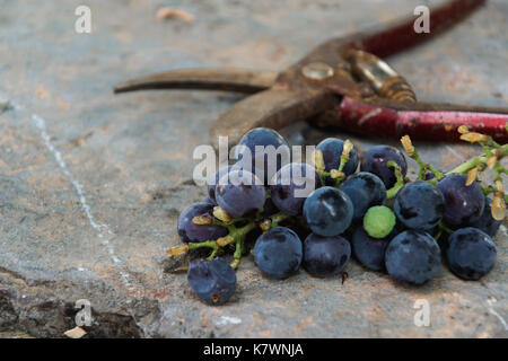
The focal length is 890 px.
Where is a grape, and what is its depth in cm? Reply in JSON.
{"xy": [261, 156], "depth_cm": 29.7}
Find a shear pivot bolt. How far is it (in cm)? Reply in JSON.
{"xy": [317, 71], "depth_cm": 36.9}
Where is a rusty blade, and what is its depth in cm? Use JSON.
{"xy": [203, 80], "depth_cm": 38.3}
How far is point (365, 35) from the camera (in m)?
0.41
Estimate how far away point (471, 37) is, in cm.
45.7
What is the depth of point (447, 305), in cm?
27.5
